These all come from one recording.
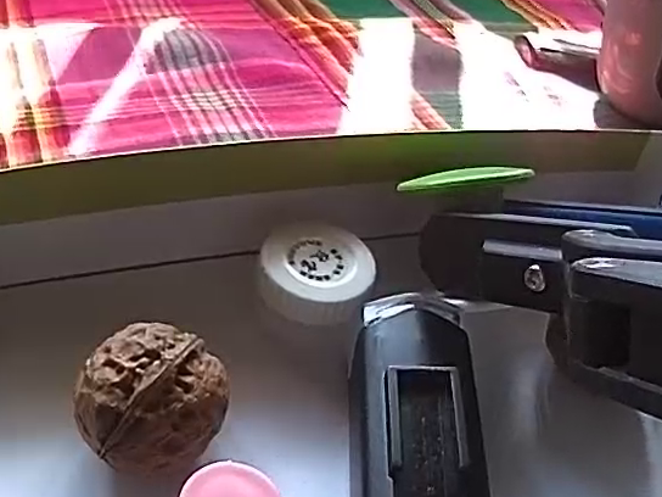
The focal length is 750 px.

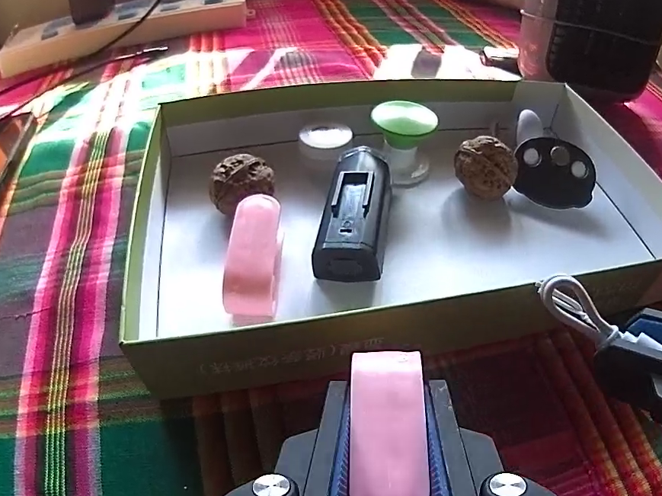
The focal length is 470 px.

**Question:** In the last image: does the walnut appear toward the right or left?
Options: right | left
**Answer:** right

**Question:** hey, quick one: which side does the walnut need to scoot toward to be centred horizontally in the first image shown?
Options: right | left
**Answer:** right

